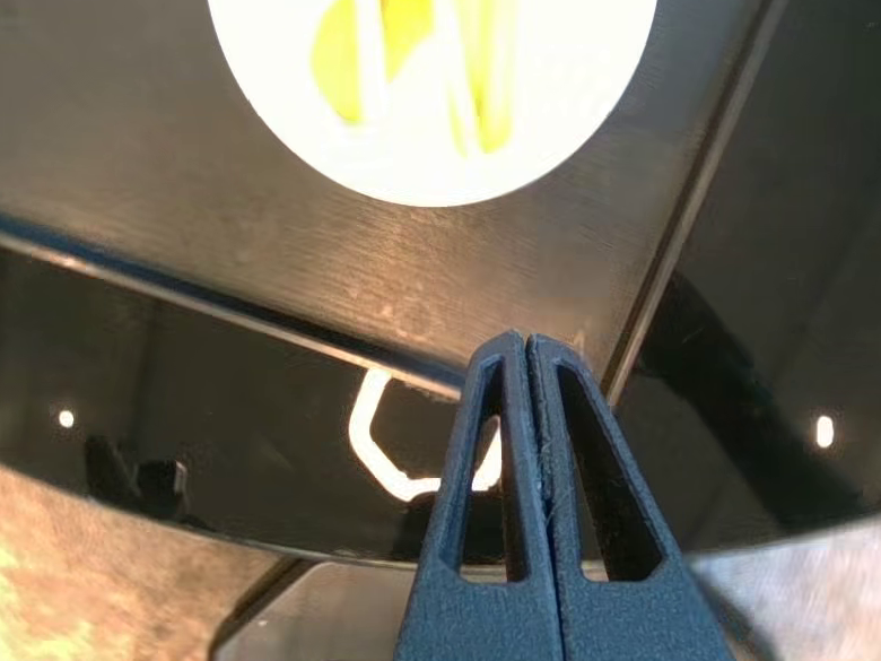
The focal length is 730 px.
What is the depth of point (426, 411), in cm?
28.3
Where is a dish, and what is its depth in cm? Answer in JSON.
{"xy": [430, 79], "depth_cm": 23.8}
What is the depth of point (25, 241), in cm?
27.5
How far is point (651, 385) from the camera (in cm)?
27.4
